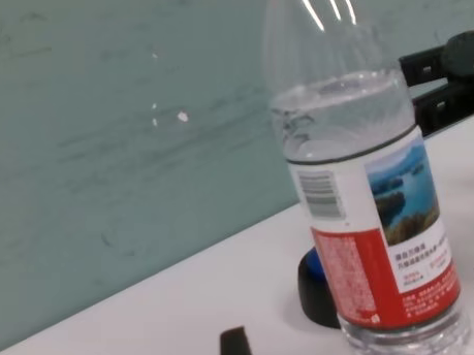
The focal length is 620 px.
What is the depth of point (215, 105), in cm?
57.0
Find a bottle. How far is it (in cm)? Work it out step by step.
Position in the image: (346, 128)
Edge pixels: (290, 169), (418, 129)
Size in the image = sqrt((418 - 290)^2 + (169 - 129)^2) = 134 px
Actual size: about 6.1 cm
Depth = focal length * actual size / size in the image = 620 * 6.1 / 134 = 28.2 cm
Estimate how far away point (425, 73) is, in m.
0.43
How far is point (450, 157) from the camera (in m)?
0.60
